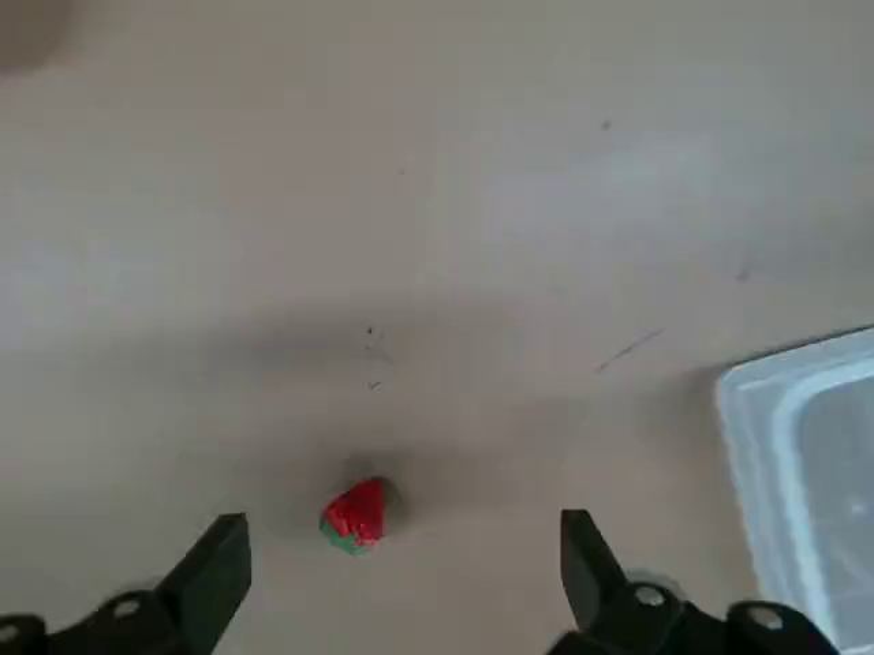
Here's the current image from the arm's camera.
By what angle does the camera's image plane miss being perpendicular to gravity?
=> 7°
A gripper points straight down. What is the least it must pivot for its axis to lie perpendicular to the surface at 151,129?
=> 0°
